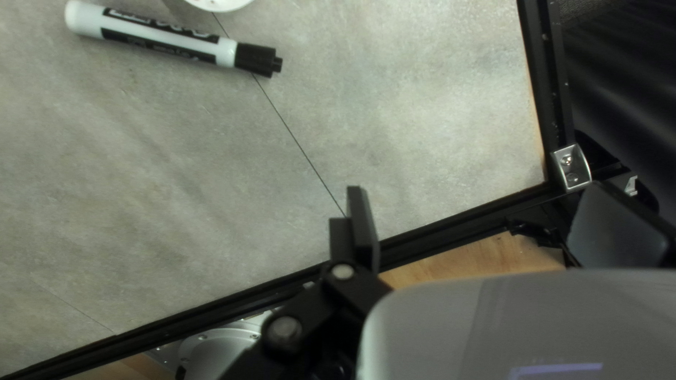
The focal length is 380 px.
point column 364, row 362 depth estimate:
7.1 cm
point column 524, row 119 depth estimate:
26.9 cm
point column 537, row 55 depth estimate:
24.5 cm
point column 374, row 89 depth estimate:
25.3 cm
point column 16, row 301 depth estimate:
38.2 cm
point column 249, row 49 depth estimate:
22.4 cm
